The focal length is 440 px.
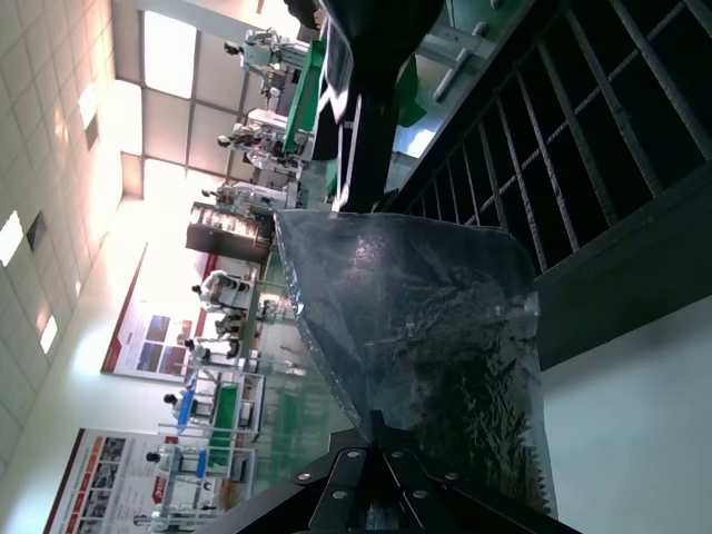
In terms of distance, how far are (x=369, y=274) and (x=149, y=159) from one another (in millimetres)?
9080

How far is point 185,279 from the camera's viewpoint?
27.504 ft

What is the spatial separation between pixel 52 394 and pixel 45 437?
64.8 cm

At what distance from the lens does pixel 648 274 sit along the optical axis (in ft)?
1.06

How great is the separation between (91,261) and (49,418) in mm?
2682

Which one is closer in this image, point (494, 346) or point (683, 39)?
point (494, 346)

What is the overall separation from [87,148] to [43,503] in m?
5.21

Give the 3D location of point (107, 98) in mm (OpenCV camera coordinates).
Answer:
(-3960, -2683, 6972)

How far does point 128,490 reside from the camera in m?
6.36

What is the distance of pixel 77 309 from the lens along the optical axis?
7514 millimetres

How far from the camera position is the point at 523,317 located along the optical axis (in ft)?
0.74

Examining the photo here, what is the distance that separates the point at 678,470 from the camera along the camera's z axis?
345 mm

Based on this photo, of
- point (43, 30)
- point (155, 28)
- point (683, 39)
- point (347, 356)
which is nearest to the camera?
point (347, 356)

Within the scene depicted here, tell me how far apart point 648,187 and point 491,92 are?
265 millimetres

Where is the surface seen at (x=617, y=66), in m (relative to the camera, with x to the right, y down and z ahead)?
(0.233, -0.175, 0.380)

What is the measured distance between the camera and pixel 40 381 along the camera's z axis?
6619 millimetres

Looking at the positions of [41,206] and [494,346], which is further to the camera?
[41,206]

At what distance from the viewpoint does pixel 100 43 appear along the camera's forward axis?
632.0 centimetres

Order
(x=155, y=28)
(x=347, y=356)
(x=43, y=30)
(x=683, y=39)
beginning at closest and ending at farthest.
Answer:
(x=347, y=356)
(x=683, y=39)
(x=43, y=30)
(x=155, y=28)

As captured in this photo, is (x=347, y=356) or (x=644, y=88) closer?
(x=347, y=356)

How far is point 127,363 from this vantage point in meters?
7.44

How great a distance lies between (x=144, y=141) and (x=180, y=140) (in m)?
0.68

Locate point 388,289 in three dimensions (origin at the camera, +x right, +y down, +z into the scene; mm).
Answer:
(18, 12, 215)
